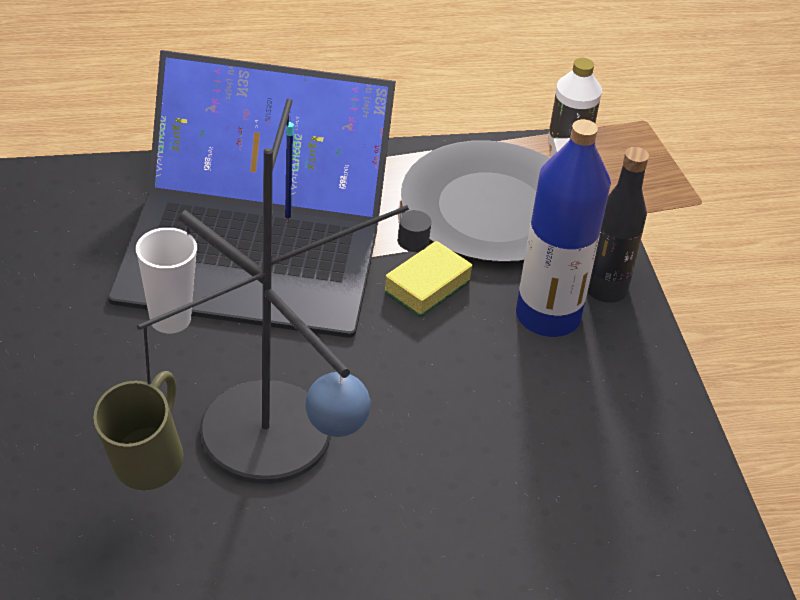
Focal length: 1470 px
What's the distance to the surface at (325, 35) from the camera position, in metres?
3.51 meters

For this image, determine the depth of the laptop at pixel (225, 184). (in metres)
2.05 meters

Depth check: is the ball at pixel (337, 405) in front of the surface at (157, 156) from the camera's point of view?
yes

